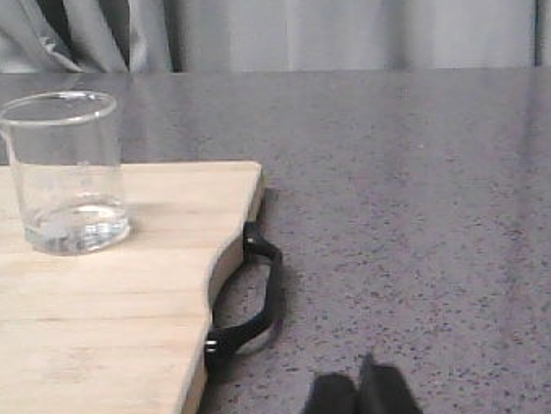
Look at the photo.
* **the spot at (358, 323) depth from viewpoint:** 0.325 m
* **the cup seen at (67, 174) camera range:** 0.360 m
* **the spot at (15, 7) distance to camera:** 0.770 m
